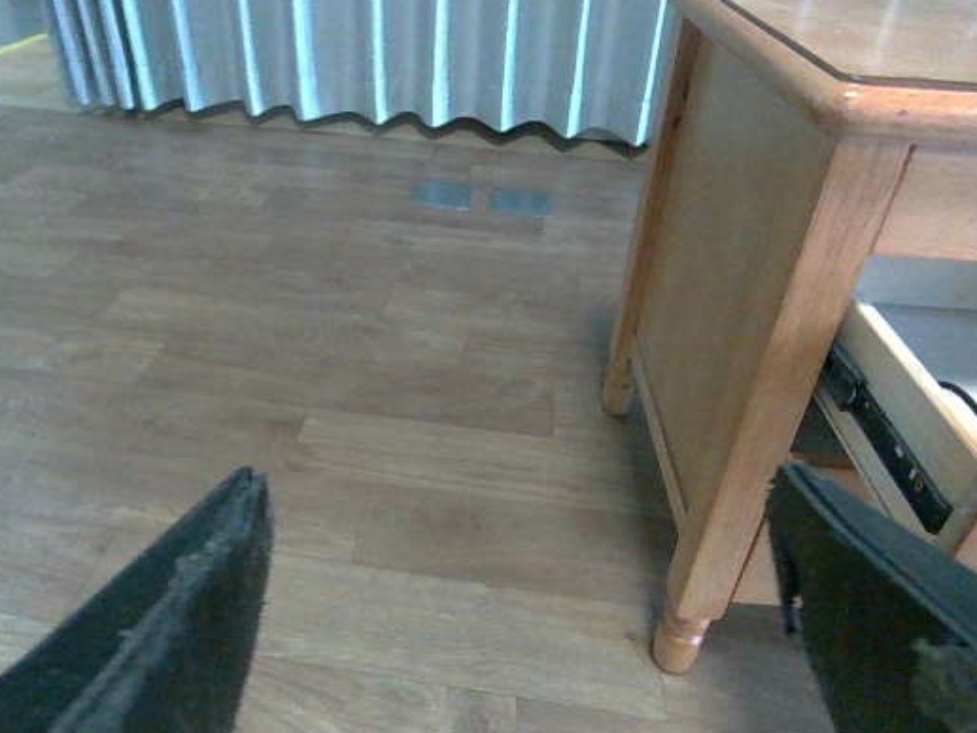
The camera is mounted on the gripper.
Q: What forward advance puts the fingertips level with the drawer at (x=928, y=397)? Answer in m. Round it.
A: About 0.24 metres.
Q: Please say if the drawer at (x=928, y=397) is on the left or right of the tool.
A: Easy: right.
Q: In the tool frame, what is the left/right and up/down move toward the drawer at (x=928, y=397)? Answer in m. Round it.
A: Move 0.24 metres to the right and 0.15 metres down.
